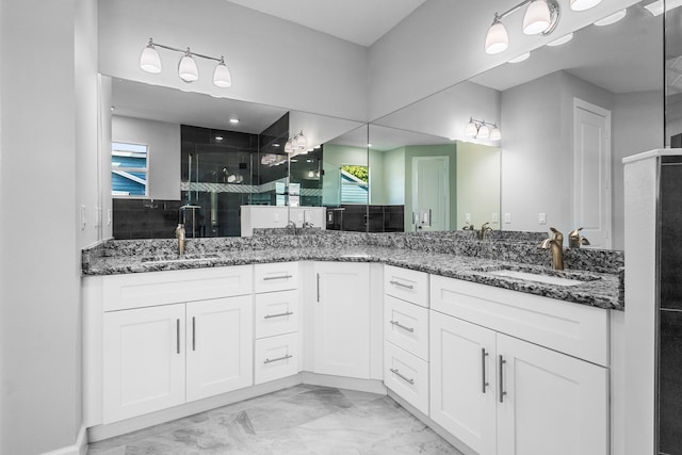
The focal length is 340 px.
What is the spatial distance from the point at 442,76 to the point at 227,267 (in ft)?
6.54

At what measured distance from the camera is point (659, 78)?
134cm

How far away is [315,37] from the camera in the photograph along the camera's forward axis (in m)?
3.04

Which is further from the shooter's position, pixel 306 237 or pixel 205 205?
pixel 306 237

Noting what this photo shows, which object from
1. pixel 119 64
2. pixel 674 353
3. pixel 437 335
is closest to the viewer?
pixel 674 353

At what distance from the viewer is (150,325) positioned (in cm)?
185

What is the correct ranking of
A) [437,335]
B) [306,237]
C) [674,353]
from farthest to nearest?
1. [306,237]
2. [437,335]
3. [674,353]

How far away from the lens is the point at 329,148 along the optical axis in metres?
3.13

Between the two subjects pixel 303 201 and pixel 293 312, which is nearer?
pixel 293 312

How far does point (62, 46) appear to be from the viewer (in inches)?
60.4

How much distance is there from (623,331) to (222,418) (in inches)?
77.8

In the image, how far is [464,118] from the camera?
2.30 m

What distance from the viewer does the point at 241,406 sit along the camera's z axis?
2127mm

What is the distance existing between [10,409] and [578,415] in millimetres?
2207

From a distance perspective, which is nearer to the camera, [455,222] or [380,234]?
[455,222]

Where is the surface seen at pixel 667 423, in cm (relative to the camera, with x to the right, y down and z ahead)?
(85, 51, 89)

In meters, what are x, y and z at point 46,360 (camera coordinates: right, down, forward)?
(-1.30, 0.59, 1.52)

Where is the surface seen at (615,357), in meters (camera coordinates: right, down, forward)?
(0.84, 0.40, 1.06)

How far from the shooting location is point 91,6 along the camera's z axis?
1974 millimetres

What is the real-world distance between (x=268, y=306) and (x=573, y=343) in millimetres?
1639

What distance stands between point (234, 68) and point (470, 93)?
1752 millimetres

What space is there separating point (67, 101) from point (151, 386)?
4.82ft

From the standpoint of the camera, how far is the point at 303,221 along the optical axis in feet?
9.98
